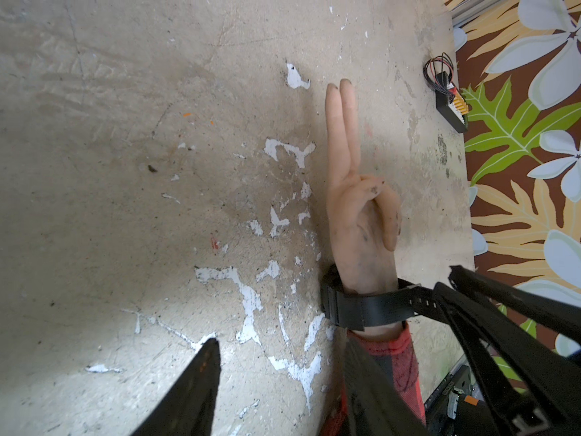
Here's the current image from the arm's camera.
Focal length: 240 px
how far do I still have to push forward to be even with the black rubbery-strapped watch at 353,311
Measure in cm. Roughly is fine. ~7 centimetres
Is the black rubbery-strapped watch at 353,311 leftwards compared to the claw? Write 1 for yes and 0 for no. 0
